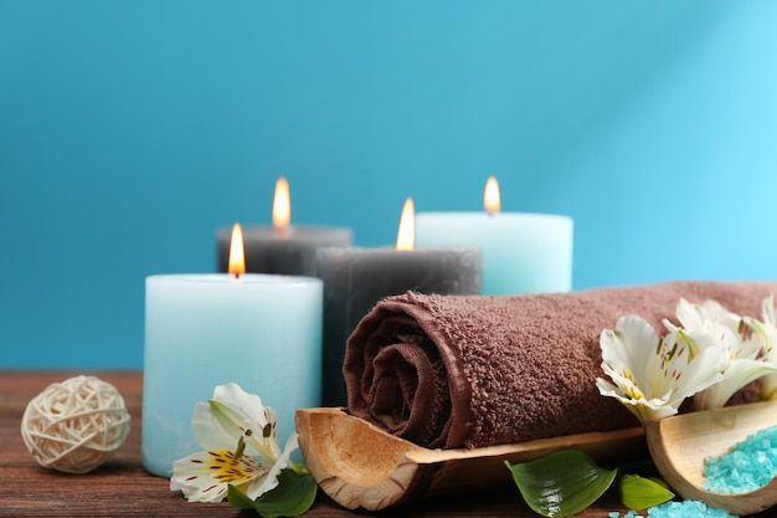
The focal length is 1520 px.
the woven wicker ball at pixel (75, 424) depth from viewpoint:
63.6 centimetres
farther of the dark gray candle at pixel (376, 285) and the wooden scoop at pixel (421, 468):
the dark gray candle
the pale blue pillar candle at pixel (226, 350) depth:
63.0 centimetres
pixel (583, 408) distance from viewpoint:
62.1 centimetres
